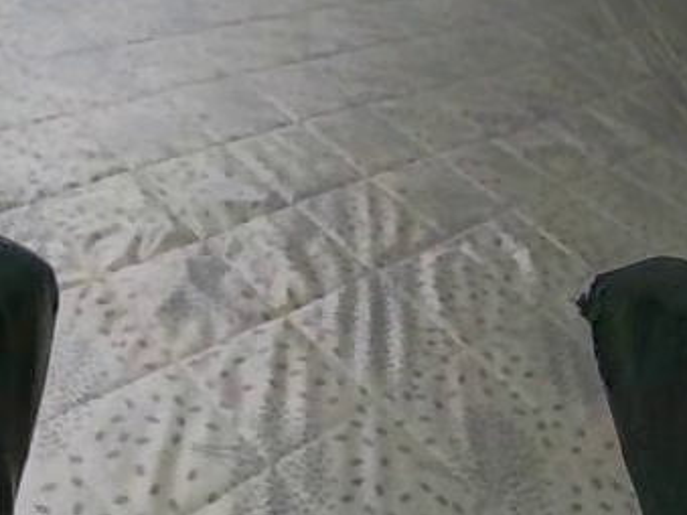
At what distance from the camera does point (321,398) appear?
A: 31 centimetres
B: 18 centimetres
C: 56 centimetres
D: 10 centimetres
C: 56 centimetres

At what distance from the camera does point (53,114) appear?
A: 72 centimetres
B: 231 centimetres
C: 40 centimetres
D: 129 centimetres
A: 72 centimetres

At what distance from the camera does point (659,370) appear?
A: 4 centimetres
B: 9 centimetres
B: 9 centimetres

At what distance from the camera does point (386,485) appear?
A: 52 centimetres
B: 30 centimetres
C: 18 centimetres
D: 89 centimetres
A: 52 centimetres

